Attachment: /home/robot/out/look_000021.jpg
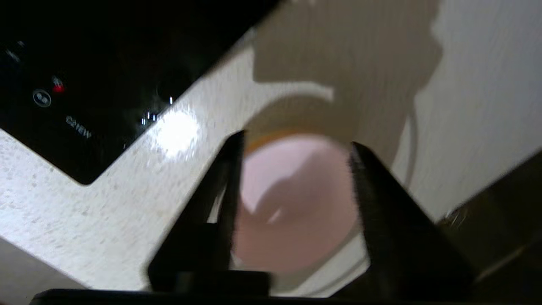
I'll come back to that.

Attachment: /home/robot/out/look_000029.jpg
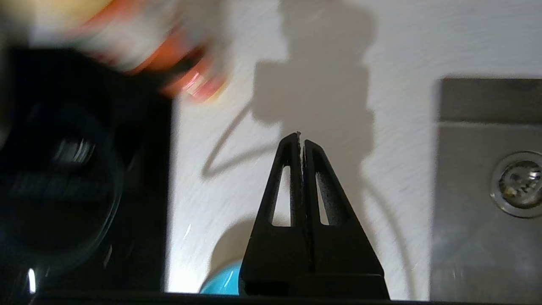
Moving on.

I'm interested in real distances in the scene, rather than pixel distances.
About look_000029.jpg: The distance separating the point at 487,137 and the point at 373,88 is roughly 0.138 m.
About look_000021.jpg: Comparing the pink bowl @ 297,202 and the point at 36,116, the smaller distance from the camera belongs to the point at 36,116.
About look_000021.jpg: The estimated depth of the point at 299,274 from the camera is 0.336 m.
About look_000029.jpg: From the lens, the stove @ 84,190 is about 0.330 m away.
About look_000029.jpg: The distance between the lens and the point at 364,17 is 0.322 m.
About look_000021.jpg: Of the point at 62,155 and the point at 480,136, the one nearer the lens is the point at 62,155.
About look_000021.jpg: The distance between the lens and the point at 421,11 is 0.246 m.
